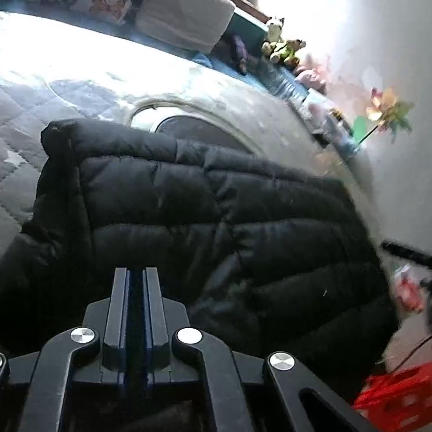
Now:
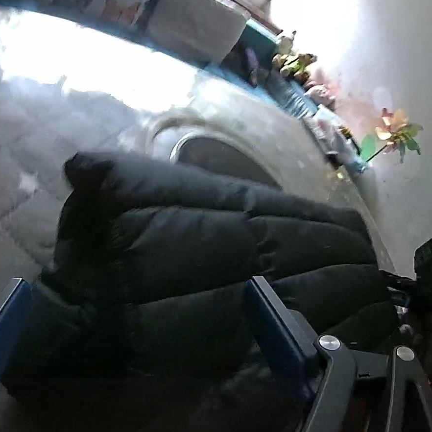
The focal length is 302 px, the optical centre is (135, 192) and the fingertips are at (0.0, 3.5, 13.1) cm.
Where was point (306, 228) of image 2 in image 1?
[269, 185]
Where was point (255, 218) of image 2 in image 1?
[214, 172]
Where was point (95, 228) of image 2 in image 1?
[62, 179]
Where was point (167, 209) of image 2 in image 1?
[123, 159]
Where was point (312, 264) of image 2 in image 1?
[274, 215]
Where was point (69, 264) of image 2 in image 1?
[42, 211]
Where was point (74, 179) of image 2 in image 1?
[47, 144]
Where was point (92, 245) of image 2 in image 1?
[60, 194]
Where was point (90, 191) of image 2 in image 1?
[60, 153]
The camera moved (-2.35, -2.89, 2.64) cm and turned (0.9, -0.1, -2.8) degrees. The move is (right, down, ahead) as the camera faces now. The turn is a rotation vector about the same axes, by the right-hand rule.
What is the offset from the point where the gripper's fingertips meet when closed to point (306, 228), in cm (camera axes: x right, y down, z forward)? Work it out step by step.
Match in image 1: (269, 185)
Lens distortion: too large to triangulate
Depth ≈ 26.6 cm
Right of the camera ≈ 17.0 cm
Down from the camera ≈ 3.6 cm
From the fingertips = (right, down, depth) - fingertips = (17.0, 3.6, 26.6) - (0.0, 3.5, 13.1) = (17.0, 0.1, 13.5) cm
Between the fingers? no
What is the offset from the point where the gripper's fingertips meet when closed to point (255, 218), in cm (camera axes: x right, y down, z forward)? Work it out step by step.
Match in image 1: (214, 172)
Lens distortion: too large to triangulate
Depth ≈ 24.1 cm
Right of the camera ≈ 10.2 cm
Down from the camera ≈ 2.1 cm
From the fingertips = (right, down, depth) - fingertips = (10.2, 2.1, 24.1) - (0.0, 3.5, 13.1) = (10.2, -1.4, 11.0) cm
Between the fingers? no
